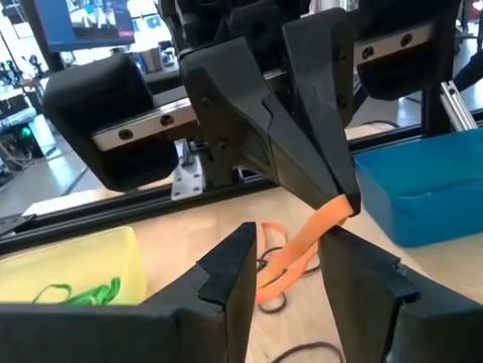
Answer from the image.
In the left-right direction, the blue basket @ (464,192) is displaced from the claw by 18 cm right.
The shallow yellow plastic basket @ (82,262) lies roughly 34 cm from the fingertips.
The forward offset of the blue basket @ (464,192) from the gripper's fingertips along the approach axis is 19 cm.
